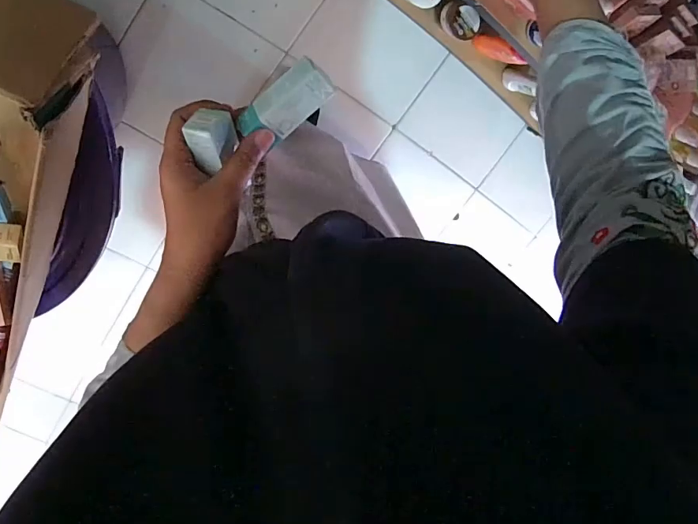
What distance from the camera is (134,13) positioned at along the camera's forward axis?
30.59 inches

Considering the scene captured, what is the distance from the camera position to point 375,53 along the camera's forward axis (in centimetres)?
96.8

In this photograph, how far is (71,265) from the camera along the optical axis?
56.1 cm

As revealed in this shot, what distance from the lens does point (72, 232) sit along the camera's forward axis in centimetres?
53.5

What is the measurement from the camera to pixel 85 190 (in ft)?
1.683

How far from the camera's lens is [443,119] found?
3.569 feet

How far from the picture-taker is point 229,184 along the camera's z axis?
33.0cm

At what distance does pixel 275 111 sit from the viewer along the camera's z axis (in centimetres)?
32.9

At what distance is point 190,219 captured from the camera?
327 mm
